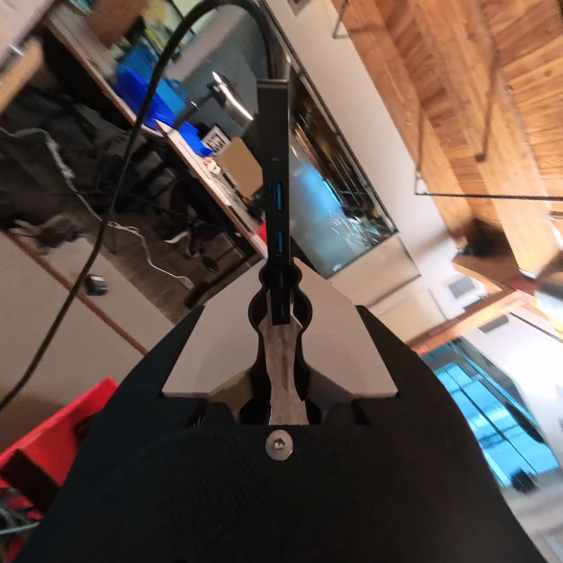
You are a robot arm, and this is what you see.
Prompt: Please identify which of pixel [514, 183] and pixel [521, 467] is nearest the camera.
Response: Pixel [514, 183]

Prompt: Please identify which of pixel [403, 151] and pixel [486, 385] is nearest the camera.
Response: Pixel [403, 151]

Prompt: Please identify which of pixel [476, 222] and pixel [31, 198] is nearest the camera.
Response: Pixel [31, 198]

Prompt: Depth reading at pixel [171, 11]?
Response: Approximately 3.16 meters

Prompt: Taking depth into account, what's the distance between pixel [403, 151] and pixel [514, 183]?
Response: Approximately 1.53 meters

